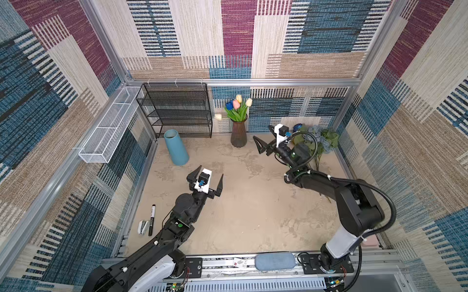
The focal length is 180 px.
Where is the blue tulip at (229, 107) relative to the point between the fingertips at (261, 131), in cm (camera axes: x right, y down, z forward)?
-14.7, -13.9, 14.5
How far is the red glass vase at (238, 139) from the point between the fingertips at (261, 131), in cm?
33.8
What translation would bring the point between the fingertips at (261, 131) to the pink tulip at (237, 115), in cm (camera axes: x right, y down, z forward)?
-10.7, -10.5, 18.0
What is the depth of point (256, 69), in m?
0.947
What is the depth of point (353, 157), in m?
1.067
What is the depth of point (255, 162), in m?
1.104
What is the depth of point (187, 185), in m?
0.989
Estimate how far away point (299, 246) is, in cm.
80.3
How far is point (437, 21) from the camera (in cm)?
60.8
